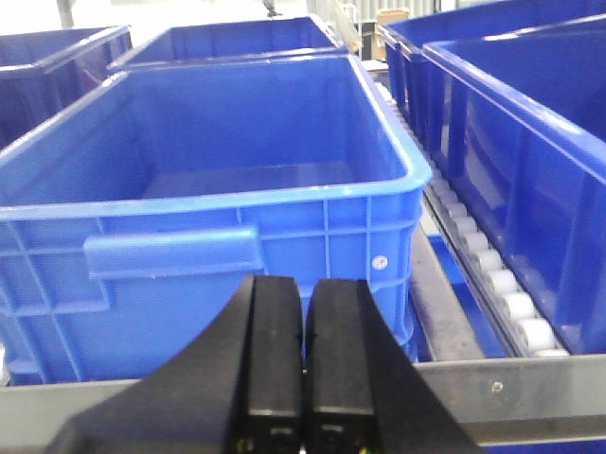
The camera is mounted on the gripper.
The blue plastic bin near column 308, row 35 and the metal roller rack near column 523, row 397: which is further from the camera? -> The blue plastic bin
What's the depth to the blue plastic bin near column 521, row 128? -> 38.8 cm
